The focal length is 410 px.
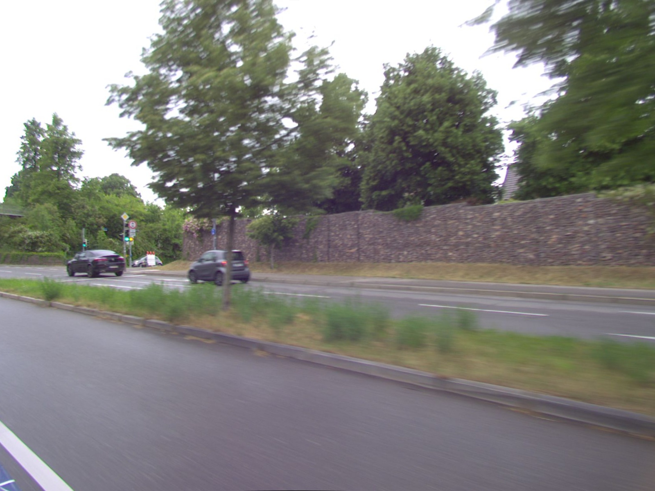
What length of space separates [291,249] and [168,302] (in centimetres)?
1686

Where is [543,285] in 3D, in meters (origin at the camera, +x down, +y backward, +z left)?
(1.46, -15.99, -8.06)

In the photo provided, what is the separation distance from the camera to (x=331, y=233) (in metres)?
24.5

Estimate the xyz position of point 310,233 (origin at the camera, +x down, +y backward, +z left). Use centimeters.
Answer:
(-74, -2518, 110)

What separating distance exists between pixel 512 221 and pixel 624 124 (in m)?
14.4

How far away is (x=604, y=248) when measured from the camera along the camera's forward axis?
55.2 ft

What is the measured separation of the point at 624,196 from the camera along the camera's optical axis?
16593 mm

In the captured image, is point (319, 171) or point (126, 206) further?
point (126, 206)

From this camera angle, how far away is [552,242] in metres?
17.9

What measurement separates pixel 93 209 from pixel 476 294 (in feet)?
179

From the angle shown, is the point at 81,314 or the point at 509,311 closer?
the point at 81,314

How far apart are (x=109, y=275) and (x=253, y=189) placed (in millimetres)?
19370

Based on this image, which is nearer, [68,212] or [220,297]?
[220,297]

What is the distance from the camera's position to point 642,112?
5194 millimetres

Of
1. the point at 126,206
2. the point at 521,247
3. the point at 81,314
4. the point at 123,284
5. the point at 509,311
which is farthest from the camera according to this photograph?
the point at 126,206

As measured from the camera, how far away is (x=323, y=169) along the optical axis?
25.5ft

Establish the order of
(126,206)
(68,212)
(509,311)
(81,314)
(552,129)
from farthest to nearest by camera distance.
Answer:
1. (126,206)
2. (68,212)
3. (509,311)
4. (81,314)
5. (552,129)

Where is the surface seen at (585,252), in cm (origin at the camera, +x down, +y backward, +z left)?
(26, -1723, -1031)

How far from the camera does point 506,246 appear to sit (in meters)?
19.0

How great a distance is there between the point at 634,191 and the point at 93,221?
55575mm

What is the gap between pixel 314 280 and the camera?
63.1 ft

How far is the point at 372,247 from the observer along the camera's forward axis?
75.4 feet

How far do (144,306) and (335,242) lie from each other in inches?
626
